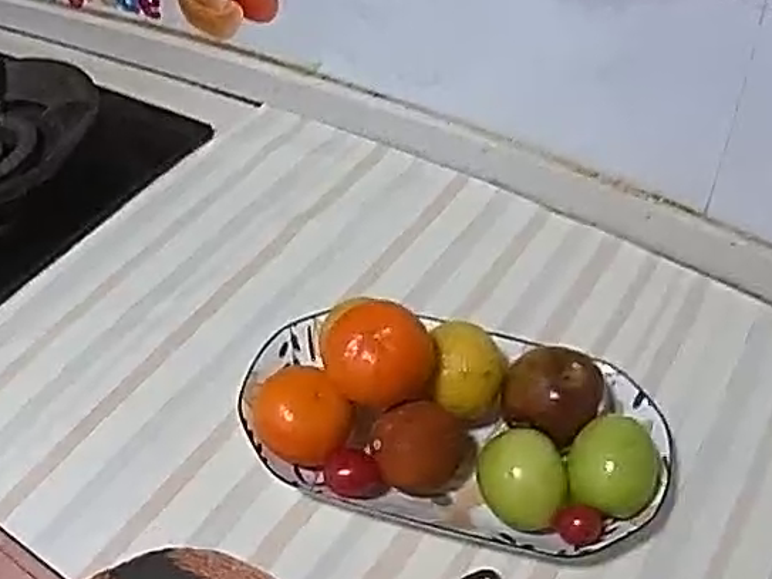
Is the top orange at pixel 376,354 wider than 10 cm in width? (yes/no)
No.
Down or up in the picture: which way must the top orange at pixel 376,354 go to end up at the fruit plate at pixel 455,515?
Down.
